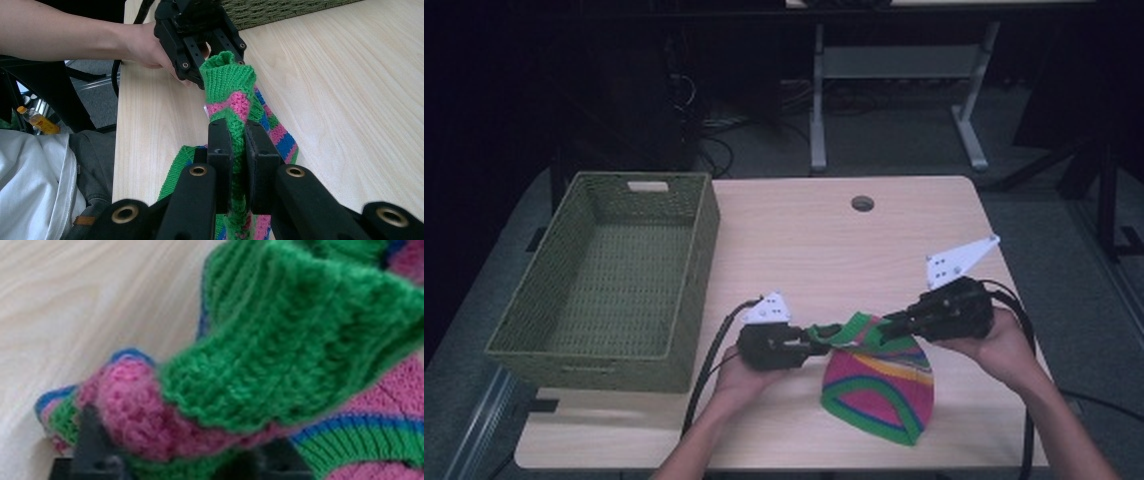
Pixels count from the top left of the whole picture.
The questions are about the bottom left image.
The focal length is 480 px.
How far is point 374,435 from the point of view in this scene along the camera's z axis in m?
0.221

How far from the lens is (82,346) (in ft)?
0.686

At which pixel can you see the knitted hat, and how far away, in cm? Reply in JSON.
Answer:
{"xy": [321, 324], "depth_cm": 6.6}

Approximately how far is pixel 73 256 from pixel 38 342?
8.2 cm

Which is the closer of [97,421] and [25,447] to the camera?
[97,421]

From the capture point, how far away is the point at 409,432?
0.228 metres

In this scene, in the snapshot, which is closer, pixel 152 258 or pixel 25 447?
pixel 25 447

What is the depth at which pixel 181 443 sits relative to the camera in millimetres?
80

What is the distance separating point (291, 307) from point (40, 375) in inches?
5.74

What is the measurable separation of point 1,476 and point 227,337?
0.360 ft

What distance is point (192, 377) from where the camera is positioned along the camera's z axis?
74 mm

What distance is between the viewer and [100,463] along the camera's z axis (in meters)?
0.076

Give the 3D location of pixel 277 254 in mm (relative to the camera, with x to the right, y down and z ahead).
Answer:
(8, -13, 65)

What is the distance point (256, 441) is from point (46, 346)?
0.145m

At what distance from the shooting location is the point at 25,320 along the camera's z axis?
0.687 feet

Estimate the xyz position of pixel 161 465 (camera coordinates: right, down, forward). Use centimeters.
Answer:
(-0.9, 1.9, 8.5)

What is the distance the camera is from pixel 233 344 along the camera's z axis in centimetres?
7.2

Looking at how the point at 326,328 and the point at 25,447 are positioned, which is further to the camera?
the point at 25,447
